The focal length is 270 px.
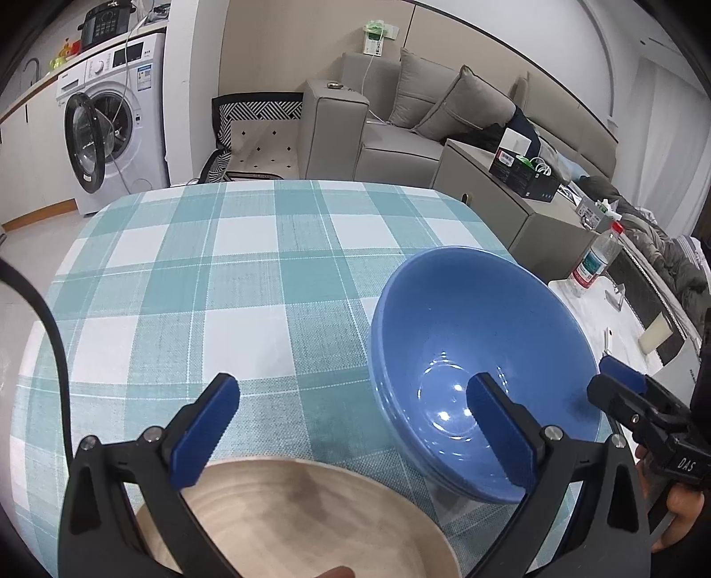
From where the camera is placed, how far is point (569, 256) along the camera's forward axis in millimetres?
605

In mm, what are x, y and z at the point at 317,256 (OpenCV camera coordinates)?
(-41, -43, 302)

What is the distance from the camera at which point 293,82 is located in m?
1.192

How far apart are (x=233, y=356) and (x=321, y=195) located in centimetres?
28.4

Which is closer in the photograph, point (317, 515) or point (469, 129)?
point (317, 515)

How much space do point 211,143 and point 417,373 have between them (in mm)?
1634

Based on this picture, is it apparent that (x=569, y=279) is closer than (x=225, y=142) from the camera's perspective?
Yes

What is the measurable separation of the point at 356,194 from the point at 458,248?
0.276 metres

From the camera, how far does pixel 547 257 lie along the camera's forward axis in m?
0.589

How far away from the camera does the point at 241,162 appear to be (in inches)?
55.96

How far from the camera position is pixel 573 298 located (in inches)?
20.91

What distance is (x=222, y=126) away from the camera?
1.261m

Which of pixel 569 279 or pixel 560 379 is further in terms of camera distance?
pixel 569 279

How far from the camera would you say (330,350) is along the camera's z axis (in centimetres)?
22.8

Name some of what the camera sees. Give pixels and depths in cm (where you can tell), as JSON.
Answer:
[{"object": "water bottle", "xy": [596, 257]}, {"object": "teal checked tablecloth", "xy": [212, 276], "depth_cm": 25.5}, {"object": "washing machine", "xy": [110, 125]}, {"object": "sofa", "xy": [400, 132], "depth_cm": 114.1}, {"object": "beige plate", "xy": [311, 511], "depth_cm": 12.9}, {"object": "white marble side table", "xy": [590, 319]}]

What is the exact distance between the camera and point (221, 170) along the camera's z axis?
128.9 centimetres

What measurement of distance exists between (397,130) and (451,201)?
936 mm

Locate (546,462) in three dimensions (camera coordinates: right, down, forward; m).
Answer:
(0.055, 0.048, 0.052)
